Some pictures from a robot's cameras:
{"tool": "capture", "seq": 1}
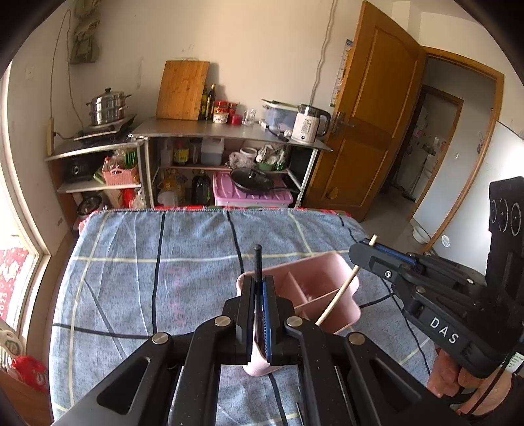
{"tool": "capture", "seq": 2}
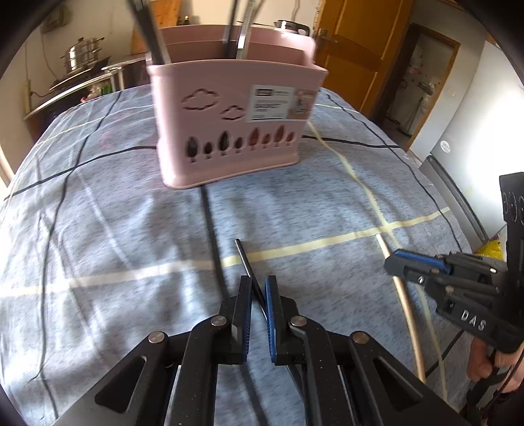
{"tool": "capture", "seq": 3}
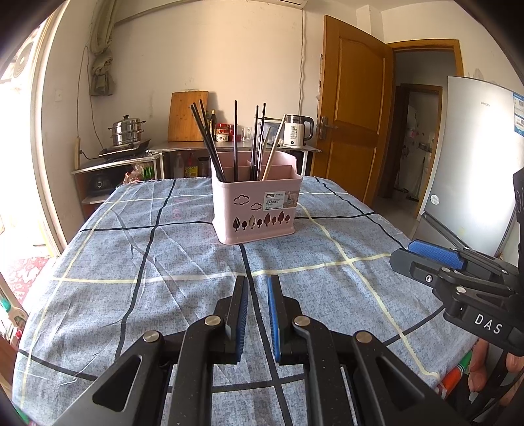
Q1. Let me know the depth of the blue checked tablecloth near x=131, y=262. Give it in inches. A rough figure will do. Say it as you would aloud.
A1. Eleven inches

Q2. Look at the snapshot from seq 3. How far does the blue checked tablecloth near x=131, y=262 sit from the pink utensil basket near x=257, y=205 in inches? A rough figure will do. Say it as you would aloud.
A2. Nine inches

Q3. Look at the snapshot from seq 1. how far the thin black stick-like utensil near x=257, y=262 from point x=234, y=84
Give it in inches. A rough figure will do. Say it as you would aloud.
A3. Fifty-eight inches

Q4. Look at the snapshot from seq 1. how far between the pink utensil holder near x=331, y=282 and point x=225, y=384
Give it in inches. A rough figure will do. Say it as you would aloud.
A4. Eight inches

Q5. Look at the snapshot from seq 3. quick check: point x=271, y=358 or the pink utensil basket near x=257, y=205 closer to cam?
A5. Point x=271, y=358

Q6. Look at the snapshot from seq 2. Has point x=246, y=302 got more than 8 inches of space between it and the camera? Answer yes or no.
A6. No

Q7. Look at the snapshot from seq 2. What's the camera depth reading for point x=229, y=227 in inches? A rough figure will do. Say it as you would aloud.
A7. Six inches

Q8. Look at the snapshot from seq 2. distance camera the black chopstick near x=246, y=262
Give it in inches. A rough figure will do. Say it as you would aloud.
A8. Five inches

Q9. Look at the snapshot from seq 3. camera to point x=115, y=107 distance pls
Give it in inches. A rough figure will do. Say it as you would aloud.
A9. Forty-six inches

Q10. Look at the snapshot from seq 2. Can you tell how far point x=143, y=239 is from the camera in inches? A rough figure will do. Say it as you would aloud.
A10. Five inches

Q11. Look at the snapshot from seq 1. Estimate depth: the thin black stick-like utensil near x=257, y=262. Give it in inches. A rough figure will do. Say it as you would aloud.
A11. Five inches

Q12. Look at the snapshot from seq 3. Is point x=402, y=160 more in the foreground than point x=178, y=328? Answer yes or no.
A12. No

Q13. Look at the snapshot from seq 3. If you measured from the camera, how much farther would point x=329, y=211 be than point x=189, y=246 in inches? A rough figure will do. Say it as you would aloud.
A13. Six inches

